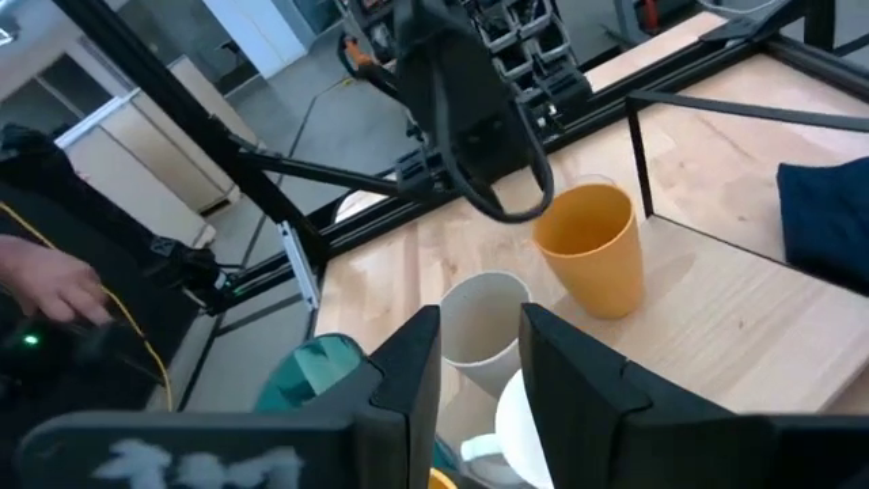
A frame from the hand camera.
[request] Determine whether the orange cup seen at (x=587, y=235) must move left or right to become horizontally centred in the image.
[reply] left
[request] In the displayed image, does the dark blue cloth seen at (x=822, y=192) lie down or up relative to the white mug seen at (x=481, y=304)?
[reply] up
[request] Is the 100 millimeters opening of the gripper too small for the orange cup seen at (x=587, y=235)?
[reply] No
[request] With the orange cup seen at (x=587, y=235) as the reference, is the dark blue cloth seen at (x=822, y=192) to its left or right in the image?
[reply] right
[request] Imagine someone sliding the dark blue cloth seen at (x=822, y=192) over to the white mug seen at (x=481, y=304). Right or left, in the image?
[reply] left
